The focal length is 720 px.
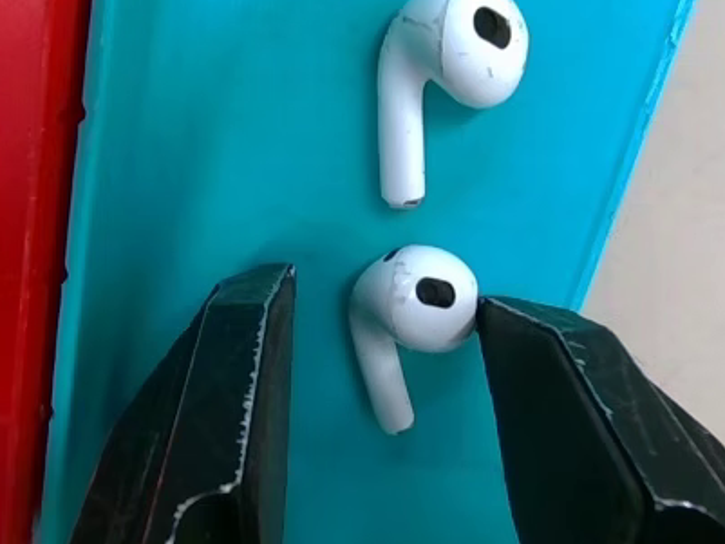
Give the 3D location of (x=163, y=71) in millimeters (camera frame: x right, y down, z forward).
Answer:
(-26, -26, 92)

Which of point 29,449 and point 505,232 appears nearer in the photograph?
point 29,449

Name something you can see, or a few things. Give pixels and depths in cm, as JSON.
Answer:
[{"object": "tiny glossy white earbud", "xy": [404, 318], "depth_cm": 10.0}, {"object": "shallow blue plastic tray", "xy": [217, 53], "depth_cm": 9.4}]

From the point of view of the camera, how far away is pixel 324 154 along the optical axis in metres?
0.10

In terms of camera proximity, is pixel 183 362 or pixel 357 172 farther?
pixel 357 172

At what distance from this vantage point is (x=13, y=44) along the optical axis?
0.283 ft

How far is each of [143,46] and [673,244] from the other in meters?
0.09

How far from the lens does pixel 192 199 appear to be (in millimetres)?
101

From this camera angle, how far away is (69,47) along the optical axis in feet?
0.26

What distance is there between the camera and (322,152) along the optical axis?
0.10 m

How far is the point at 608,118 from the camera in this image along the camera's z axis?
0.11 meters

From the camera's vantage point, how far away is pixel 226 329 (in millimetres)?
77

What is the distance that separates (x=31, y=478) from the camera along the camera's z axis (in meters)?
0.09

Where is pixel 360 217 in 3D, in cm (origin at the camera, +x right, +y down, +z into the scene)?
(0.0, -0.8, 10.4)

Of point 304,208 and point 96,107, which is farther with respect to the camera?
point 304,208

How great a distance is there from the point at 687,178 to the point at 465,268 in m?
0.04

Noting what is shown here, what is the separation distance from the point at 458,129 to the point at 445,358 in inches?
1.41

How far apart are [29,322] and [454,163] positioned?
0.199 ft
